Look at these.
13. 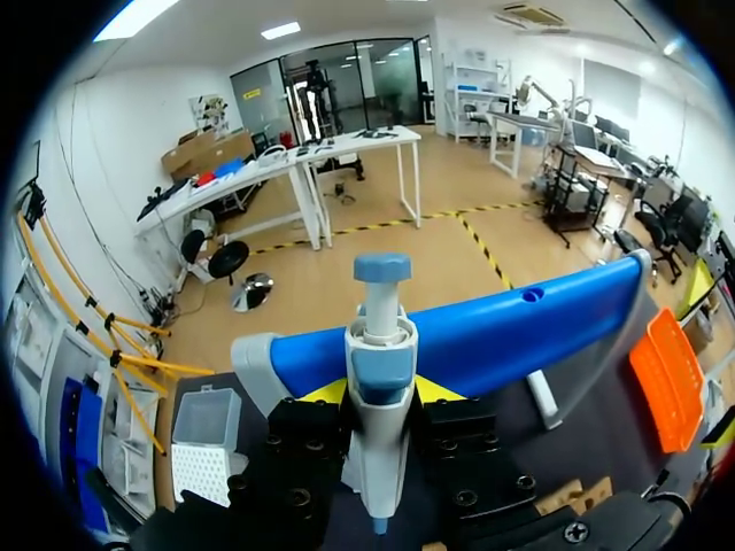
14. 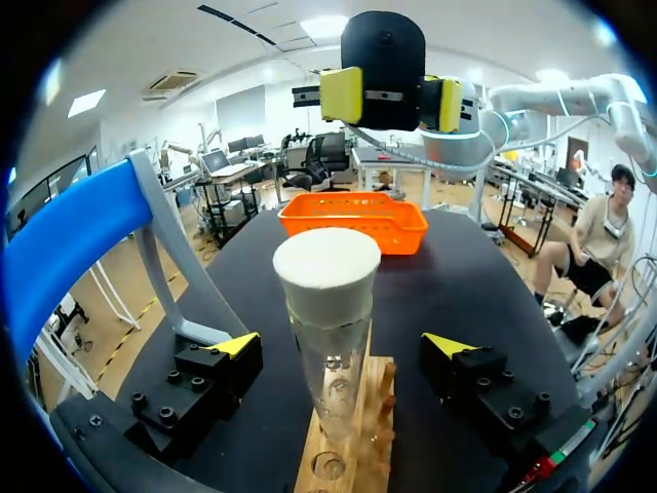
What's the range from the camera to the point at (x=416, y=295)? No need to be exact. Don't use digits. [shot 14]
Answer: Thirty-four centimetres.
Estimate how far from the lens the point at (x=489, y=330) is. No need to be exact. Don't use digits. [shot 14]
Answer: Twenty-six centimetres.
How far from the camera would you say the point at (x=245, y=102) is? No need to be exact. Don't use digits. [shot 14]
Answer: Four hundred twenty-two centimetres.
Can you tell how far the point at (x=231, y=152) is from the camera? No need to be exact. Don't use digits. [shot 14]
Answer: Four hundred eighty-four centimetres.
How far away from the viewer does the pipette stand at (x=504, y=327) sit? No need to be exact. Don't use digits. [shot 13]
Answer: Eleven centimetres.
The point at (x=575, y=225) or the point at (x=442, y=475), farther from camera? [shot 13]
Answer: The point at (x=575, y=225).
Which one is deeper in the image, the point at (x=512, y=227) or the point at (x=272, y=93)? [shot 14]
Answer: The point at (x=272, y=93).
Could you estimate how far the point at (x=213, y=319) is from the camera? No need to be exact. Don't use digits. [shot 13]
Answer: One hundred fifty-one centimetres.
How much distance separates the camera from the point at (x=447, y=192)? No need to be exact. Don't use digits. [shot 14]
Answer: Three hundred thirty-seven centimetres.
